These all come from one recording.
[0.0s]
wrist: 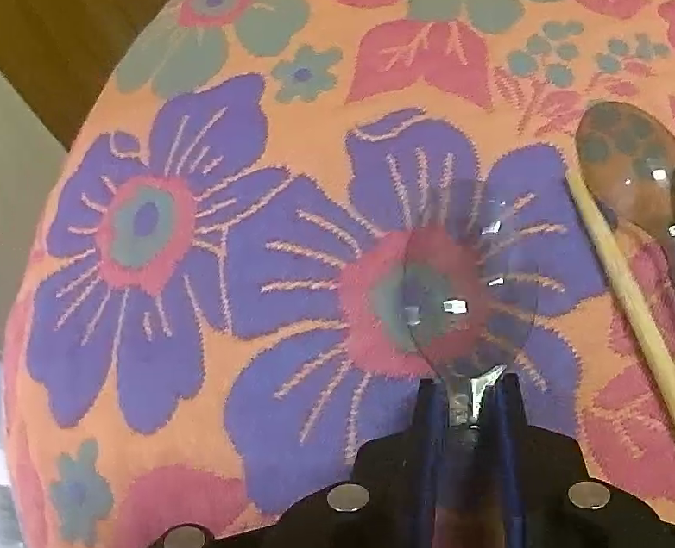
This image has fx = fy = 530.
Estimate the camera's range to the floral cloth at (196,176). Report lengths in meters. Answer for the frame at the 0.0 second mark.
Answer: 0.175 m.
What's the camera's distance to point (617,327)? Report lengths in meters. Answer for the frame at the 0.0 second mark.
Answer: 0.125 m.
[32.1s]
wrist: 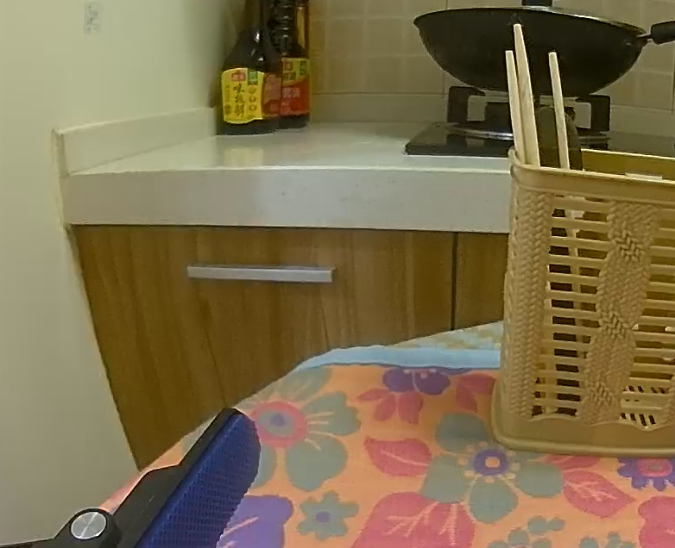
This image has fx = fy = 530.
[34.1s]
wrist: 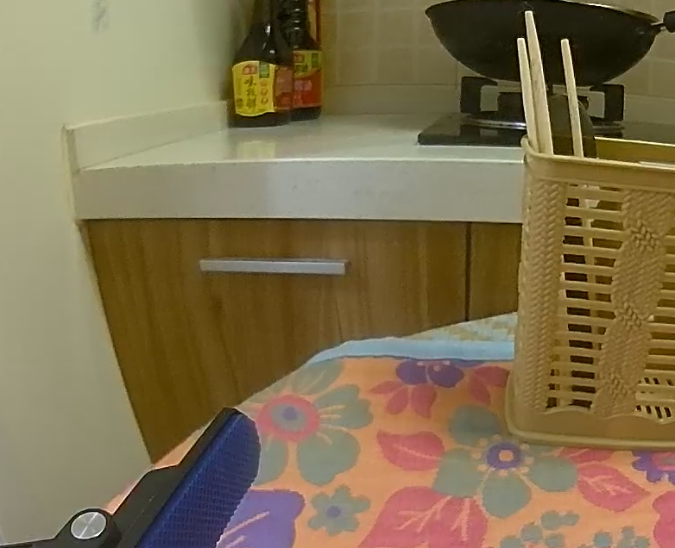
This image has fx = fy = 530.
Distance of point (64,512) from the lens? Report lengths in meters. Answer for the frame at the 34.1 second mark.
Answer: 0.475 m.
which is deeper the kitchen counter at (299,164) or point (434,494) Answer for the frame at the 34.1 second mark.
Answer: The kitchen counter at (299,164).
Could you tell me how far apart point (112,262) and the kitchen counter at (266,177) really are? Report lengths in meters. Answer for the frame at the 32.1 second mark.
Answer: 0.208 m.
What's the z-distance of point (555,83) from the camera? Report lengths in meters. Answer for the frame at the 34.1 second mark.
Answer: 0.587 m.
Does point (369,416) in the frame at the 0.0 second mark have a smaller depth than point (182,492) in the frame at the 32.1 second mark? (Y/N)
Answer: N.
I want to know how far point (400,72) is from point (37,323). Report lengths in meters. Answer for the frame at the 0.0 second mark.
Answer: 0.156 m.
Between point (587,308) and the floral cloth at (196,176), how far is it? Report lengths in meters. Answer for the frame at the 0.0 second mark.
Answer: 0.131 m.
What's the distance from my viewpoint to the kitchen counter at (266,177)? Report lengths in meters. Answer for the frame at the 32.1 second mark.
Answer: 0.443 m.
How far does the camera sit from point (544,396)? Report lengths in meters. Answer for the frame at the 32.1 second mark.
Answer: 0.241 m.
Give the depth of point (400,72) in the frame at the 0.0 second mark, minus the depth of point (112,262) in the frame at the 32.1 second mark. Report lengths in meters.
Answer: -0.350 m.
